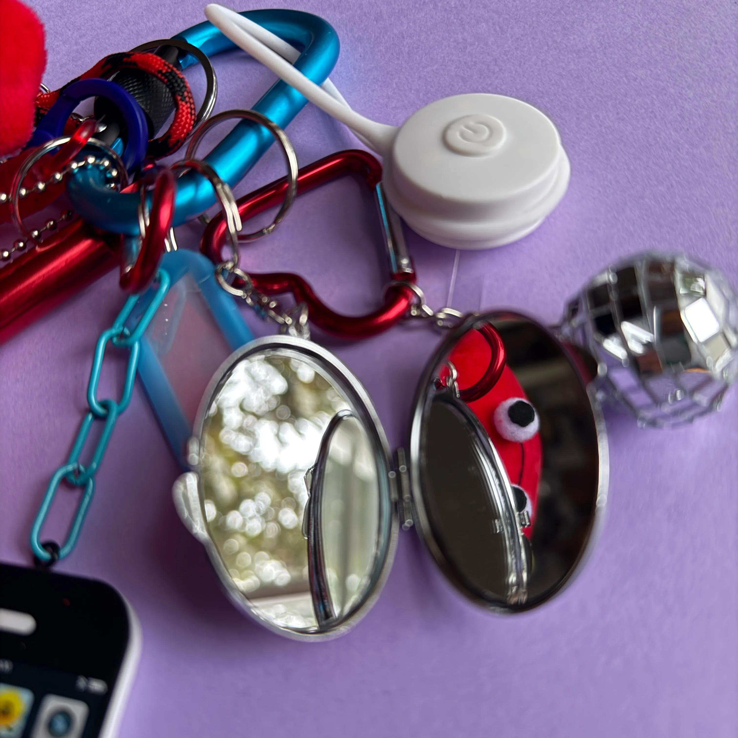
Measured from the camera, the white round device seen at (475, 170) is 24.2 cm away.
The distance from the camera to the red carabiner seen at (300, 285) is 24.4 cm.
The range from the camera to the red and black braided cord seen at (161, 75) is 25.9 cm.
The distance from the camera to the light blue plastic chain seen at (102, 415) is 24.0 cm.
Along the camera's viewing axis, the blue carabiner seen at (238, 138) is 26.2 cm out.
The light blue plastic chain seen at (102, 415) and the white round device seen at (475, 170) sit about 8.9 cm from each other.
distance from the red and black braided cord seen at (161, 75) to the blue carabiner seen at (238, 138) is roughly 2.1 cm
